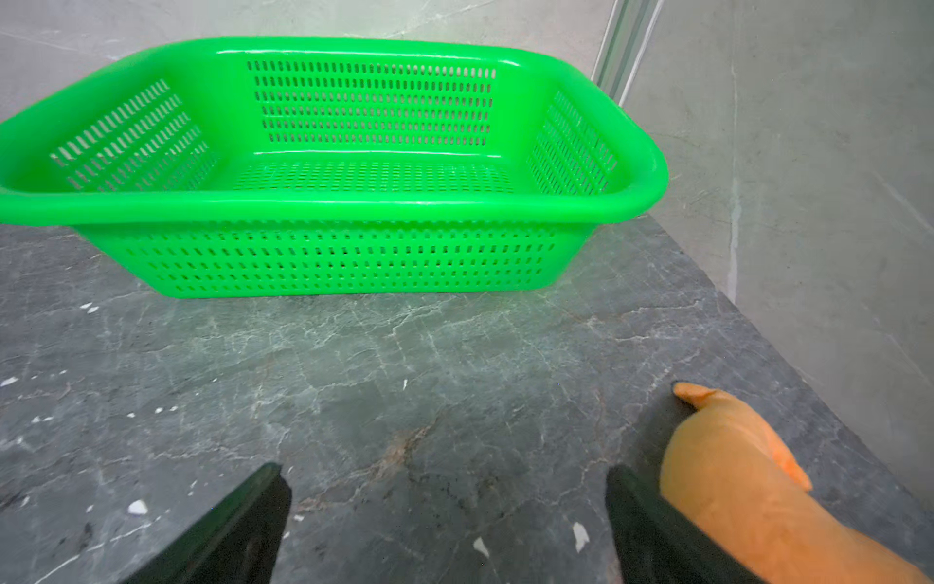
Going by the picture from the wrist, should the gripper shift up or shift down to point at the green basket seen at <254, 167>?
up
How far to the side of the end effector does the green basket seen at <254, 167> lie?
left: 19.6 centimetres
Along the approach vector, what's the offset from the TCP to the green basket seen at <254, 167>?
27.7 centimetres
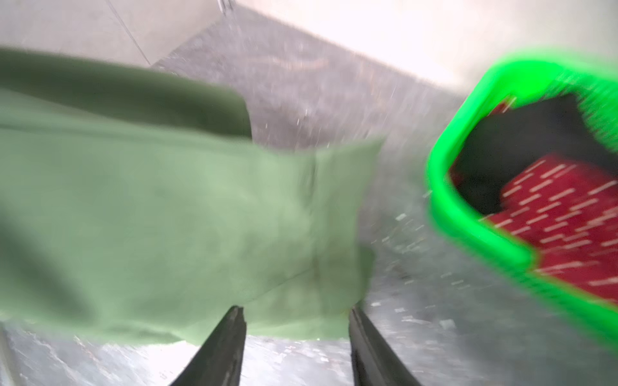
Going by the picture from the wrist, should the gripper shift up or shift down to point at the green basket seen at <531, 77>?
up
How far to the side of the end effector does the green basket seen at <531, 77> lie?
right: 29.2 centimetres
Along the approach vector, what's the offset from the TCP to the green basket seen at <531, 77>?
24.6 centimetres
